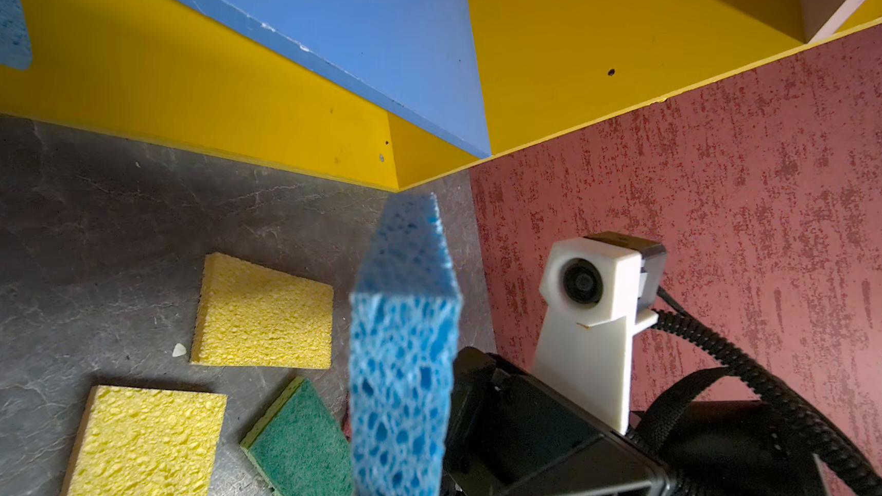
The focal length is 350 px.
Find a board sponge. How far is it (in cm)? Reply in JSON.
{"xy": [264, 312], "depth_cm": 28.2}
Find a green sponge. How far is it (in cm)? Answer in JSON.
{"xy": [295, 445], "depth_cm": 28.5}
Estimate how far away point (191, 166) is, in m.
0.264
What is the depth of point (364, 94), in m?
0.227
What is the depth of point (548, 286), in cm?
16.6
